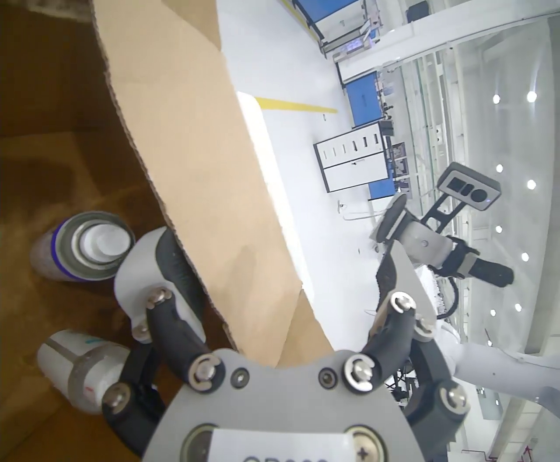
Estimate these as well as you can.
Find the distance between the spot at <320, 104> and the spot at <408, 24>. (Unit: m) Digits only.
3.01
Which one is more distant from the lens: the spot at <408, 24> or the spot at <320, 104>?
spot at <408, 24>
Give an estimate of the distance between the spot at <122, 393> and the spot at <236, 2>. (Unit: m) Digits only.
2.57
Pick the nearer of the spot at <236, 2> and the spot at <60, 215>.
spot at <60, 215>
